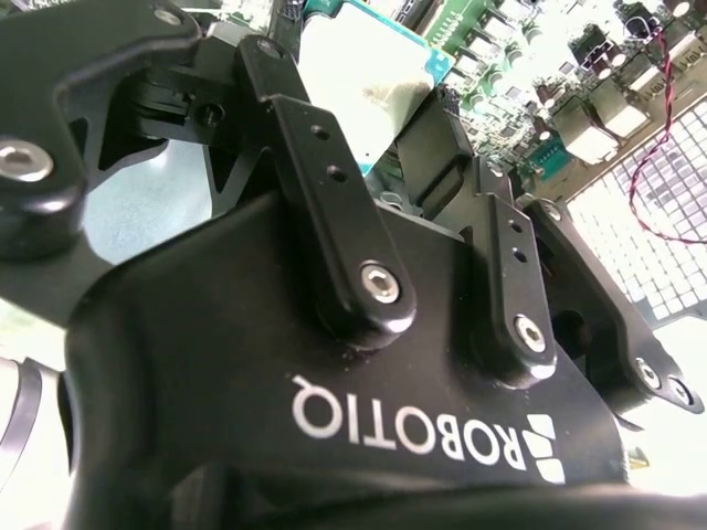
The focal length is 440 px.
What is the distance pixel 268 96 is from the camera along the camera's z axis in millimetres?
98

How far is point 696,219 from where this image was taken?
19.4cm

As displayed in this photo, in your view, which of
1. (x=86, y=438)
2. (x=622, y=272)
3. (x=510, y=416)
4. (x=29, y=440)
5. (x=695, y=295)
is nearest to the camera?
(x=86, y=438)

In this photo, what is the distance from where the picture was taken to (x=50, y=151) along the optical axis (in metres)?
0.07

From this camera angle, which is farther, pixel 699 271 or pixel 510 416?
pixel 699 271

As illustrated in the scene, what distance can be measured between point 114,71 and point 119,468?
0.243 ft

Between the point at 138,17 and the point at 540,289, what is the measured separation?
0.349 ft

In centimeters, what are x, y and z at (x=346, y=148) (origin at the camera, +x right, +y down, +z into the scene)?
(-0.1, -2.4, 9.3)

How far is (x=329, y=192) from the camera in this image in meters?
0.08

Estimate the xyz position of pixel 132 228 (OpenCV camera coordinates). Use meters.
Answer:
(-0.092, -0.015, 0.184)

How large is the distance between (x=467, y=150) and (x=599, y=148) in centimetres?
13.7

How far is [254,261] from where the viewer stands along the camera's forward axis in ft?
0.24

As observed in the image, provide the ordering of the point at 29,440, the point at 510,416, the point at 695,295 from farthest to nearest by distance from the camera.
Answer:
1. the point at 29,440
2. the point at 695,295
3. the point at 510,416

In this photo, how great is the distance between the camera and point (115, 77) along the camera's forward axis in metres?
0.09

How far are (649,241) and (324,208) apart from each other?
0.20 metres

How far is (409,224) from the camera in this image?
100 millimetres

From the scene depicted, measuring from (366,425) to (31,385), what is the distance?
0.958 ft

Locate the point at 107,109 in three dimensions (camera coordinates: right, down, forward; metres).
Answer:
(-0.052, -0.033, 0.092)

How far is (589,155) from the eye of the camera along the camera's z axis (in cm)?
23.9

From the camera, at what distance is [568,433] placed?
8.2 centimetres

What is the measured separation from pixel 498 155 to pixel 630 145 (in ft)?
0.23

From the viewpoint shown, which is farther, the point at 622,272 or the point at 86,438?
the point at 622,272

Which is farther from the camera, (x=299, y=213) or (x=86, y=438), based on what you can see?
(x=299, y=213)
